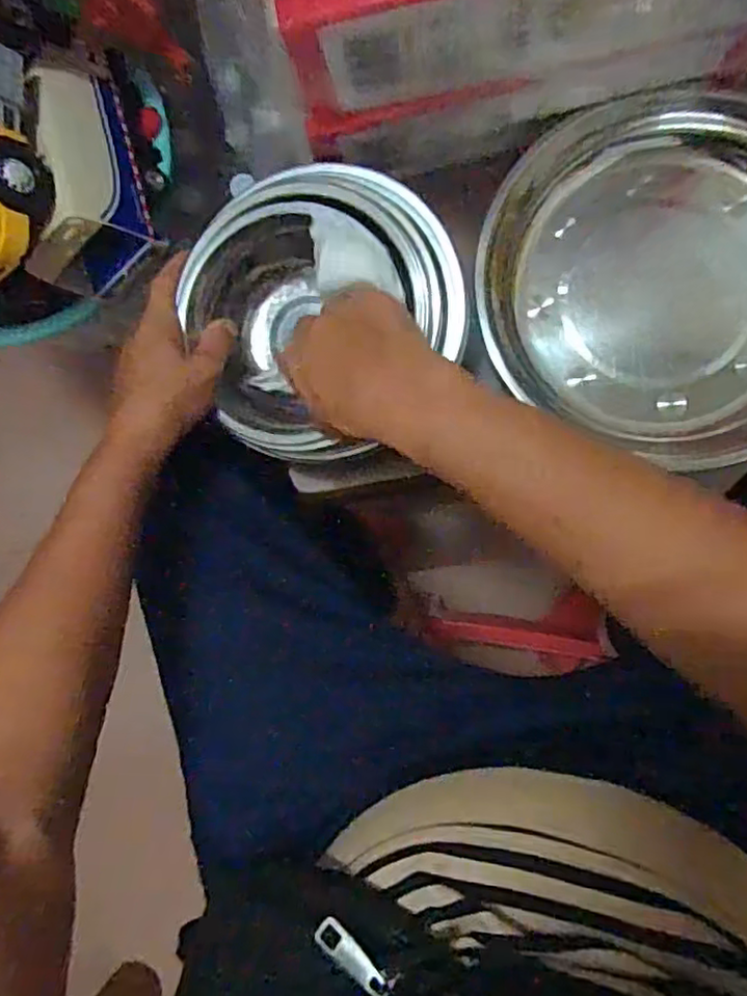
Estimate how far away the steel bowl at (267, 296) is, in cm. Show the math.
Endpoints: (321, 163), (321, 463)
Physical size: about 19.6 cm
Size in the image = 463 - 163 = 300 px
Focal length: about 670 px
Depth = focal length * physical size / size in the image = 670 * 19.6 / 300 = 43.8 cm
